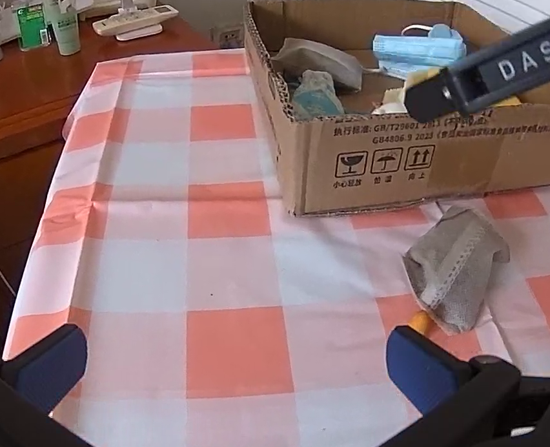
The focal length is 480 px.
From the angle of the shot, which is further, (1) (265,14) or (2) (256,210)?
(1) (265,14)

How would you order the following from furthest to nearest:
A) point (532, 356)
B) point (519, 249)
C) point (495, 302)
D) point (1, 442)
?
point (519, 249) > point (495, 302) > point (532, 356) > point (1, 442)

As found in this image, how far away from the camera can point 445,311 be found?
26.2 centimetres

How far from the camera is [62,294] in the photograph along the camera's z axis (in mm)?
269

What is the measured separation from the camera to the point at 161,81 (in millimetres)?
462

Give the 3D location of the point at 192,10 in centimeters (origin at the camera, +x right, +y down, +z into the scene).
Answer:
(-18.0, -47.7, 99.4)

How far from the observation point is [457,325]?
26.1 centimetres

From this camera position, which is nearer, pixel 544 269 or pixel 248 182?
pixel 544 269

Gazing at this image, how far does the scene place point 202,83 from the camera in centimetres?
45.9

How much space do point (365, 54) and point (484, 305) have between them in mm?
320

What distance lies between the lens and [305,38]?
0.486m

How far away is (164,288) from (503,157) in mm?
251

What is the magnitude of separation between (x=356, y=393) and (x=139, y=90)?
1.155 feet

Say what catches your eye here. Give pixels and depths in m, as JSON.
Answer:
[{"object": "cardboard box", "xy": [428, 163], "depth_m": 0.311}]

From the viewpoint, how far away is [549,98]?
0.367m

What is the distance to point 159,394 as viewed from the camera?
0.759 feet

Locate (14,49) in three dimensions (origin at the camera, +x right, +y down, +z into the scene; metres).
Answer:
(-0.421, -0.285, 0.667)

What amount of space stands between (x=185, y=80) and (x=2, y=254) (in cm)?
40.1
